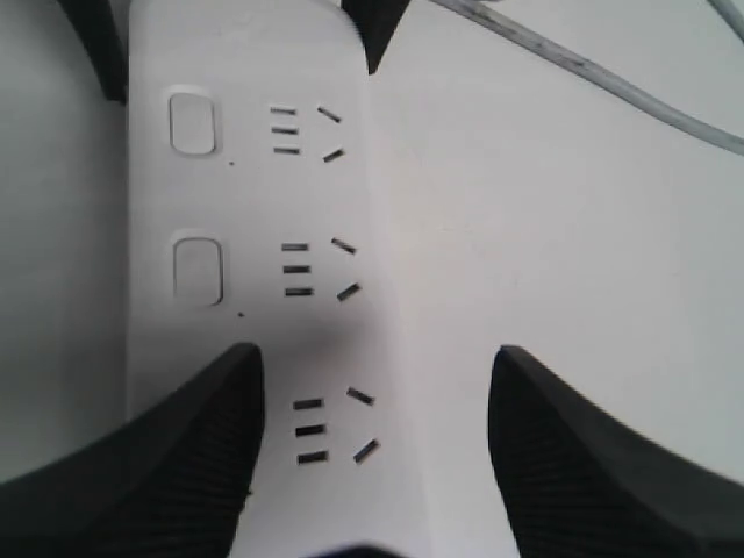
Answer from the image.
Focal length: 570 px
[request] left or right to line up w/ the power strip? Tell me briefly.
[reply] Relative to the end effector, the power strip falls on the left.
